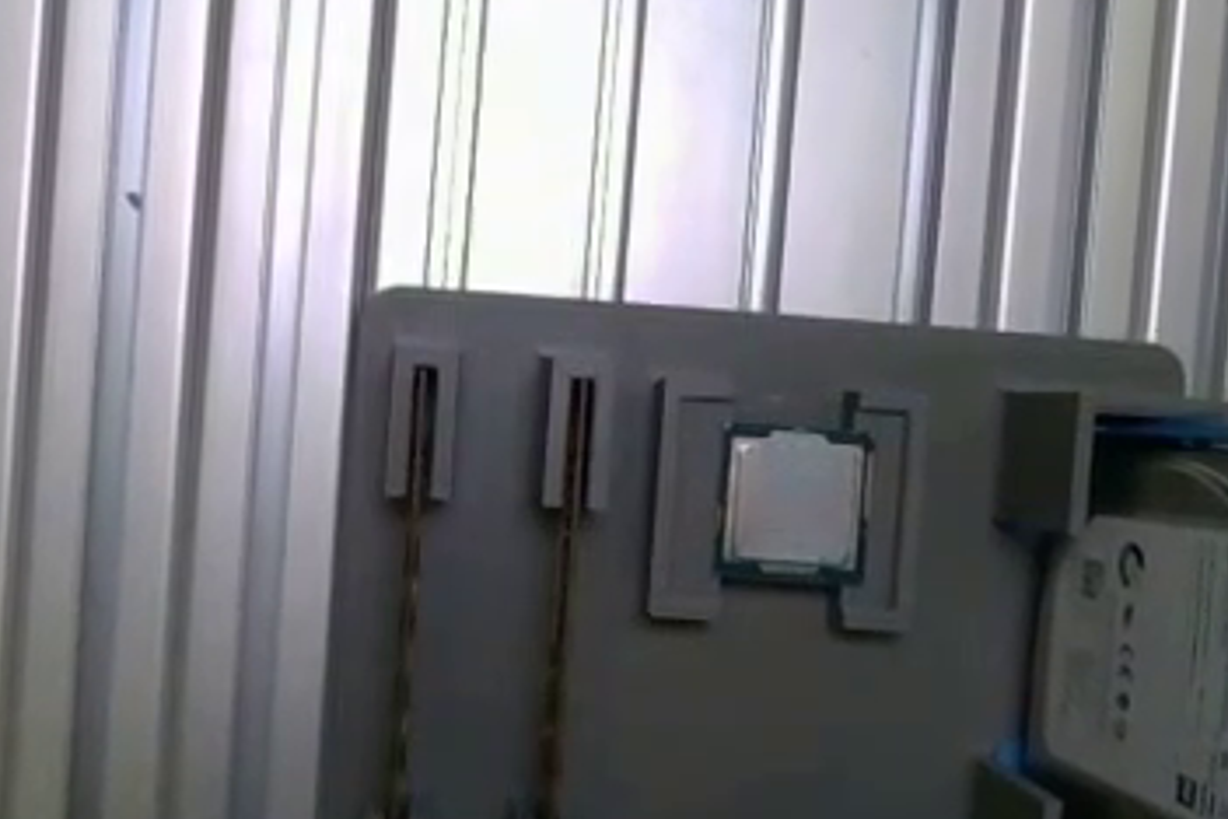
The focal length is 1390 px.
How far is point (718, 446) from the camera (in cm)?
33.0
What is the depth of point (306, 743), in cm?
34.2
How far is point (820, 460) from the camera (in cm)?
32.8
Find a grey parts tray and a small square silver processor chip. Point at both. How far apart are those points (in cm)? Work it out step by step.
Grey parts tray: at (806, 715), depth ≈ 34.2 cm
Small square silver processor chip: at (788, 477), depth ≈ 32.8 cm
Difference across the image ≈ 5.9 cm
Depth difference = 34.2 - 32.8 = 1.4 cm
Total distance = √(difference across the image² + depth difference²) = √(5.9² + 1.4²) = 6.1 cm
